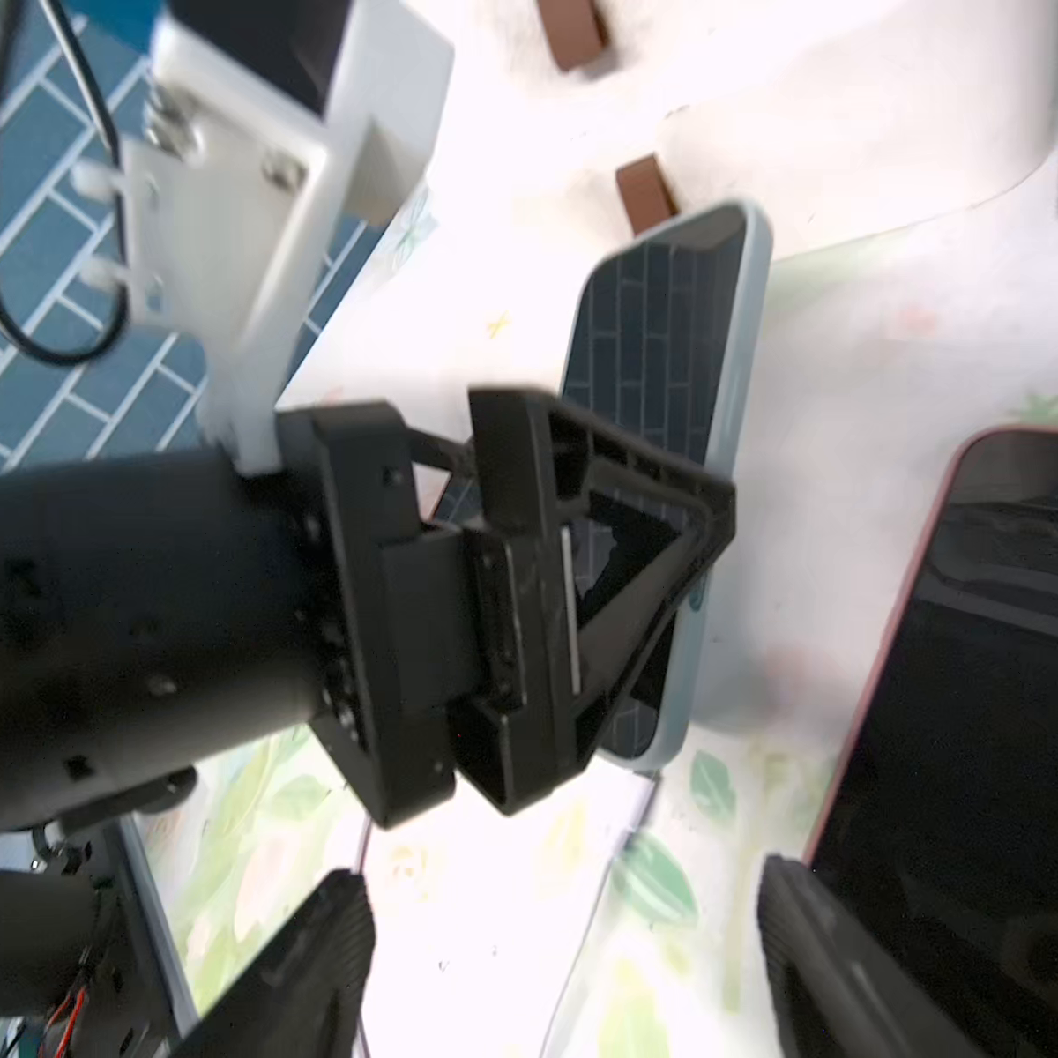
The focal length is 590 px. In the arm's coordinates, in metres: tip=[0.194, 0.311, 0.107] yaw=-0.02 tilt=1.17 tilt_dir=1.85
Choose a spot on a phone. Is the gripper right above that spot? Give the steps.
Phone: at (1043, 835)
Where the gripper would land: (754, 934)
Error right in the image ≈ 0.070 m
Error up in the image ≈ 0.015 m
Image right, in the arm's axes = (cos(yaw), sin(yaw)) = (cos(-0.02), sin(-0.02)) = (1.000, -0.020)
Image up, in the arm's axes = (-sin(yaw), cos(yaw)) = (0.020, 1.000)
Move = error right * image right + error up * image up = 0.070 * (1.000, -0.020) + 0.015 * (0.020, 1.000) = (0.070, 0.014) m
Target = tip + move = (0.194, 0.311) + (0.070, 0.014) = (0.264, 0.325) m
Length of the move = sqrt(0.070^2 + 0.014^2) = 0.071 m
Lined up (within 0.02 m)? 0.071 >= 0.02, so no
